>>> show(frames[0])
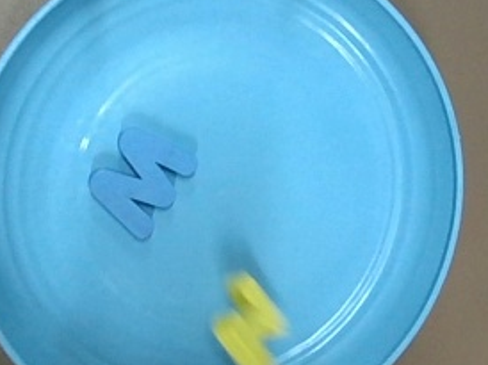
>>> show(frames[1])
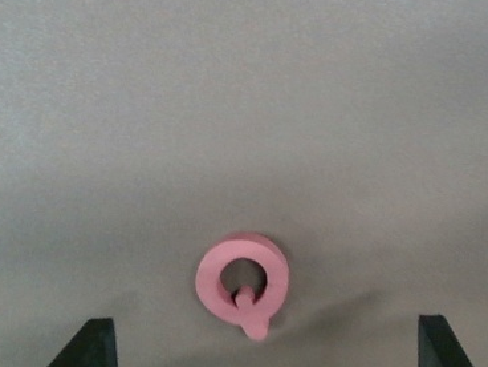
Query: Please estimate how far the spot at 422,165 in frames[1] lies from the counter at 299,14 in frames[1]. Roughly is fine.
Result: around 7 centimeters
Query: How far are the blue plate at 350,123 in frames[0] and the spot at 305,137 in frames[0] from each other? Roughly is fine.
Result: around 2 centimeters
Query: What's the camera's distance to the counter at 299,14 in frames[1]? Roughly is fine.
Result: around 17 centimeters
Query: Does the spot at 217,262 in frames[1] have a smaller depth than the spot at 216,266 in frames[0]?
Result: yes
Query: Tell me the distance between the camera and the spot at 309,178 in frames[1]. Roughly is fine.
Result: around 19 centimeters
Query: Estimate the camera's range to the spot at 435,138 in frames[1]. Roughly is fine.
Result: around 18 centimeters
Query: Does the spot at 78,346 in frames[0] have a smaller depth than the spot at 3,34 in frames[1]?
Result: no
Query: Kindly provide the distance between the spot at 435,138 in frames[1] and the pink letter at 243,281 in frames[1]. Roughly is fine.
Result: around 9 centimeters
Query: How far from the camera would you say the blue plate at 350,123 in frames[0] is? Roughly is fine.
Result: around 29 centimeters
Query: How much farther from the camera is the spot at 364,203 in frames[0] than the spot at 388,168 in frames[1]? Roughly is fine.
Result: 12 centimeters
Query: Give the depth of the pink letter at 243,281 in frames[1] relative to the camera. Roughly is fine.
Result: around 19 centimeters
